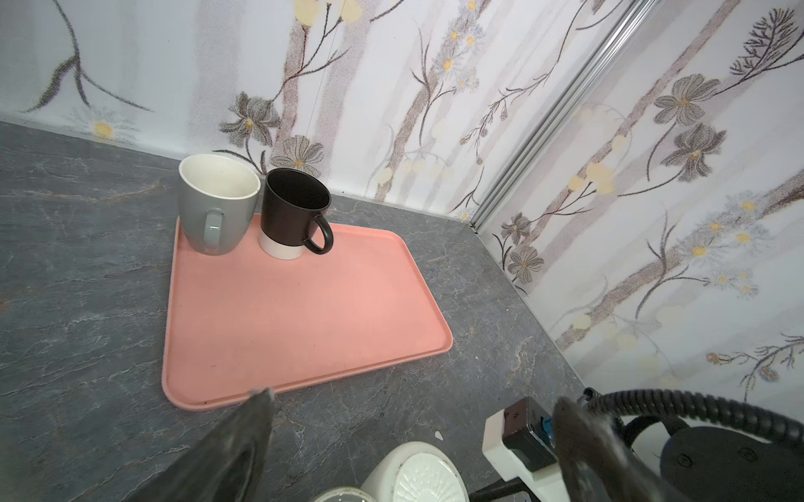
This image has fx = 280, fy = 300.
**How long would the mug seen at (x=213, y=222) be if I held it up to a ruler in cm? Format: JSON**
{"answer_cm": 11.6}

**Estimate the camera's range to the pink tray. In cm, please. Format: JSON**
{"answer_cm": 38.0}

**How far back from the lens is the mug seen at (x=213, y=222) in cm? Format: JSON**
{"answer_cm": 29.8}

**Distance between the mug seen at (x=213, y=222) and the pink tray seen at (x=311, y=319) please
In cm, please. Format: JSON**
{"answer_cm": 16.1}

